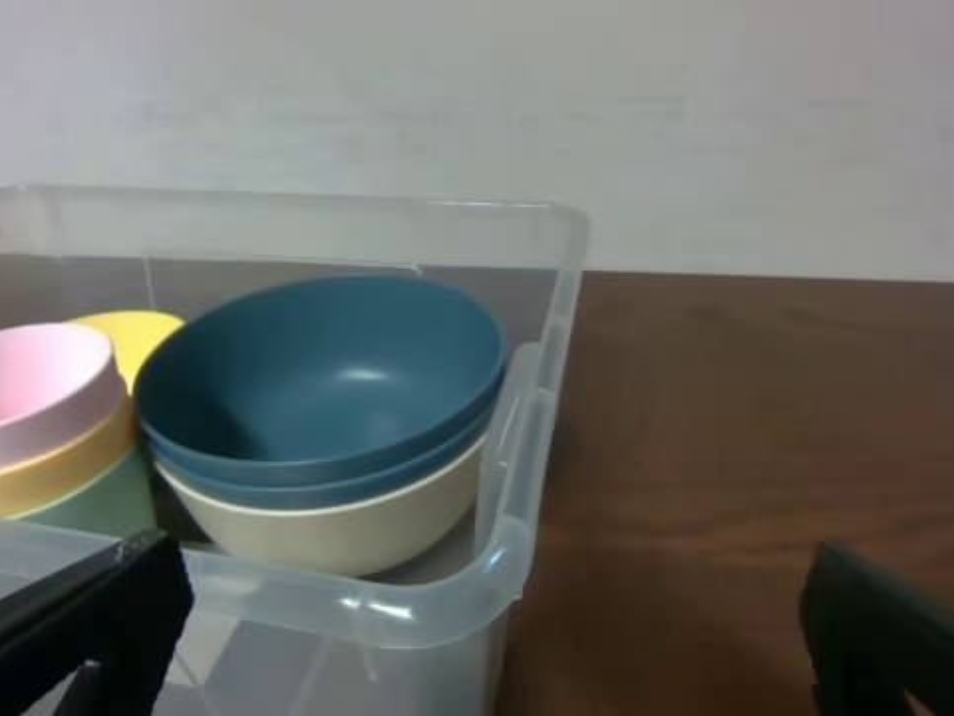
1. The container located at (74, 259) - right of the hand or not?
nope
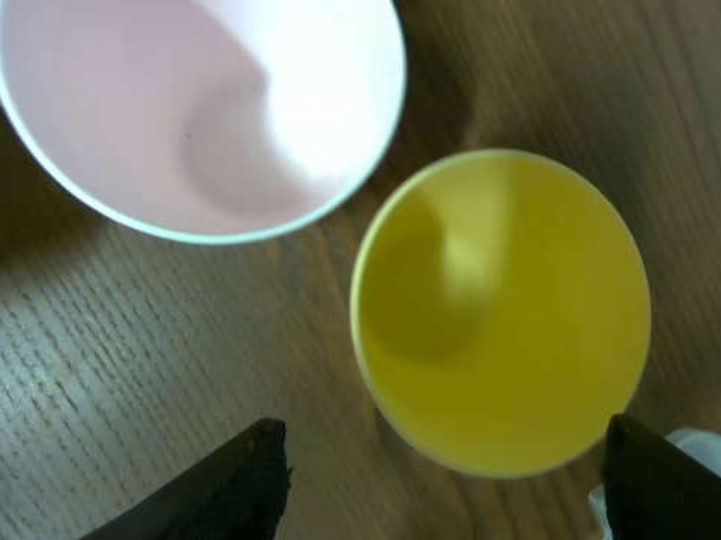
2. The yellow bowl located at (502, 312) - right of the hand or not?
yep
